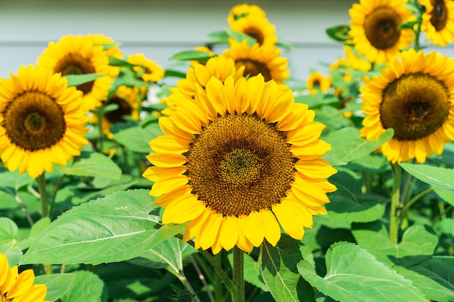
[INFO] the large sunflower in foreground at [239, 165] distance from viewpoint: 66.1 cm
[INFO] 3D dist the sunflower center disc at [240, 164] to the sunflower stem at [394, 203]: 32.4 cm
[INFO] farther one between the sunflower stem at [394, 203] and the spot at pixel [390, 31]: the spot at pixel [390, 31]
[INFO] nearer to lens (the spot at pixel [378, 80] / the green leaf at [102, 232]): the green leaf at [102, 232]
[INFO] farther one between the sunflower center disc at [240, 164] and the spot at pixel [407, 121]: the spot at pixel [407, 121]
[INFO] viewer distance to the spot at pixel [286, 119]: 64.7 cm
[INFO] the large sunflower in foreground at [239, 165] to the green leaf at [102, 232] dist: 14.3 cm
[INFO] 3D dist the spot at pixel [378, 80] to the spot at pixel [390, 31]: 40.2 cm
